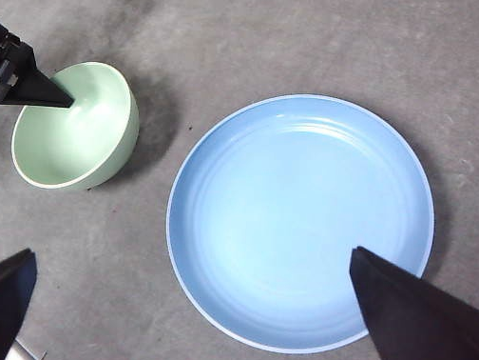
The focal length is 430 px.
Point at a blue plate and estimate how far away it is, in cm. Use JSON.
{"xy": [300, 179], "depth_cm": 35.3}
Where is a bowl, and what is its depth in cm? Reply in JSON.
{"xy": [72, 148], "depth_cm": 45.7}
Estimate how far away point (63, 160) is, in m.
0.449
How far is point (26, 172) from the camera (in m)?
0.413
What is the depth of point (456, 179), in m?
0.314
